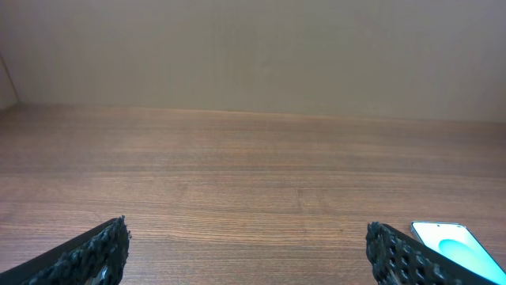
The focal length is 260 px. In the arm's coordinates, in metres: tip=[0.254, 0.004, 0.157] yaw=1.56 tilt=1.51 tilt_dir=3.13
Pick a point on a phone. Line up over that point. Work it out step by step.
Phone: pixel (447, 237)
Spot straight below the gripper: below the picture
Error right in the picture ≈ 0.241 m
Error up in the picture ≈ 0.147 m
Picture right, in the arm's axes = (cos(yaw), sin(yaw)) = (cos(1.56), sin(1.56)) = (0.011, 1.000)
Picture up, in the arm's axes = (-sin(yaw), cos(yaw)) = (-1.000, 0.011)
Move = error right × picture right + error up × picture up = 0.241 × (0.011, 1.000) + 0.147 × (-1.000, 0.011) = (-0.144, 0.243) m
Target = tip + move = (0.254, 0.004) + (-0.144, 0.243) = (0.110, 0.247) m
Length of the move = √((-0.144)² + 0.243²) = 0.282 m
Already lined up (within 0.02 m)? 0.282 ≥ 0.02, so no
